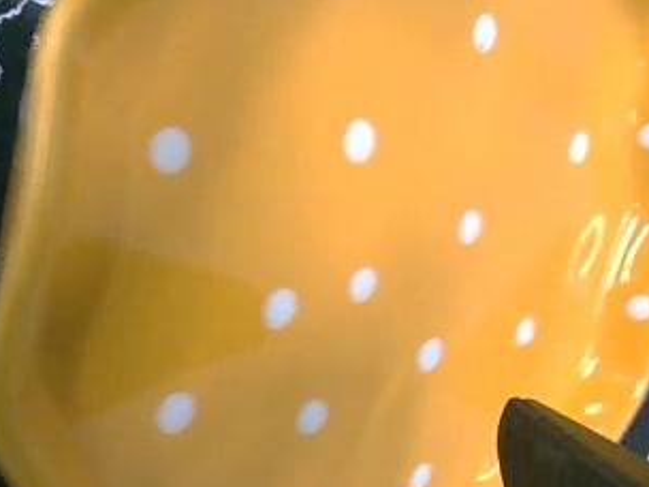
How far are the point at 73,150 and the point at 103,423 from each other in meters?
0.045

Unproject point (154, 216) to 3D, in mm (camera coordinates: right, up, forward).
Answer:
(-26, 4, 129)

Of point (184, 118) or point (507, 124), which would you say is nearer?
point (184, 118)

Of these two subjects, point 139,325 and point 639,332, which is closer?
point 139,325

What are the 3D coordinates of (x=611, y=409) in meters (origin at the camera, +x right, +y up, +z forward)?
(0.080, -0.046, 0.235)

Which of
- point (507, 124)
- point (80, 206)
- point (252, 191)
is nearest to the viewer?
point (80, 206)

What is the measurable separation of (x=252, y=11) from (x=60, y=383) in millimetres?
65

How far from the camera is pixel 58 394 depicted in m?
0.121

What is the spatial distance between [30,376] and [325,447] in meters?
0.072

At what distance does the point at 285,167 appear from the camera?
146 millimetres

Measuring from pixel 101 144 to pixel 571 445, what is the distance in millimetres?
79

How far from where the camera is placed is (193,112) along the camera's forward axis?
0.428 feet

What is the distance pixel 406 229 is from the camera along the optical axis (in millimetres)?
172

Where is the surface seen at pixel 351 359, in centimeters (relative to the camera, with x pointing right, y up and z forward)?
(0.5, -2.4, 16.9)

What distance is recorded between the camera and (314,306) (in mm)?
158

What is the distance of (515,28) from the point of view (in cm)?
18.5

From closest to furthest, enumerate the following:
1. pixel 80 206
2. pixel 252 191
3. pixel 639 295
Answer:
1. pixel 80 206
2. pixel 252 191
3. pixel 639 295

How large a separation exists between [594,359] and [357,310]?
3.91 inches

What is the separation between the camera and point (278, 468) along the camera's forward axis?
16.0cm

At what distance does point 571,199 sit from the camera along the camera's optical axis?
8.42 inches

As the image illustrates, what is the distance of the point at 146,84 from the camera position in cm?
12.3

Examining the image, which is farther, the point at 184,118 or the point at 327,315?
the point at 327,315

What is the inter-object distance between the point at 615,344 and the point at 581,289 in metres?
0.022
